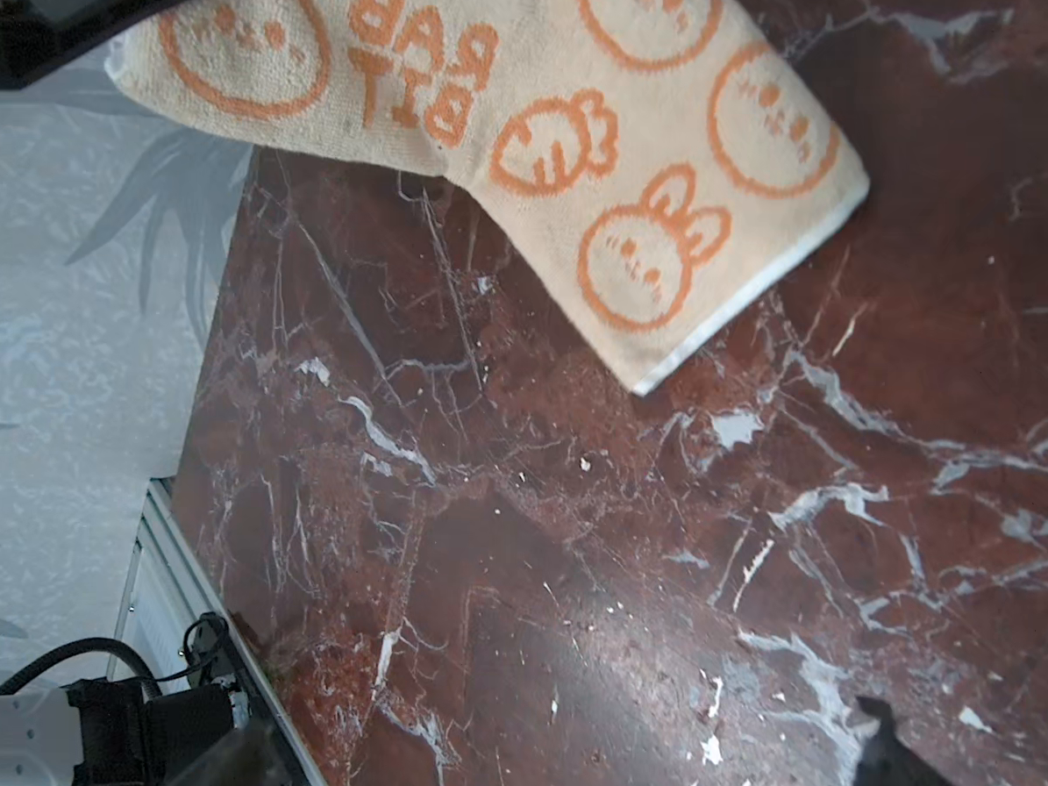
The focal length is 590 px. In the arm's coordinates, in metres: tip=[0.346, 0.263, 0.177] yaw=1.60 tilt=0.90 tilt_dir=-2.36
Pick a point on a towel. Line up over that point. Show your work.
Towel: pixel (506, 40)
Spot straight below the gripper: (832, 615)
Error right in the picture ~ -0.067 m
Error up in the picture ~ 0.189 m
Picture right, in the arm's axes = (cos(yaw), sin(yaw)) = (cos(1.60), sin(1.60)) = (-0.029, 1.000)
Picture up, in the arm's axes = (-sin(yaw), cos(yaw)) = (-1.000, -0.029)
Move = error right * picture right + error up * picture up = -0.067 * (-0.029, 1.000) + 0.189 * (-1.000, -0.029) = (-0.187, -0.072) m
Target = tip + move = (0.346, 0.263) + (-0.187, -0.072) = (0.159, 0.191) m
Distance to move = sqrt((-0.187)**2 + (-0.072)**2) = 0.200 m
Already lined up (within 0.02 m)? 0.200 >= 0.02, so no
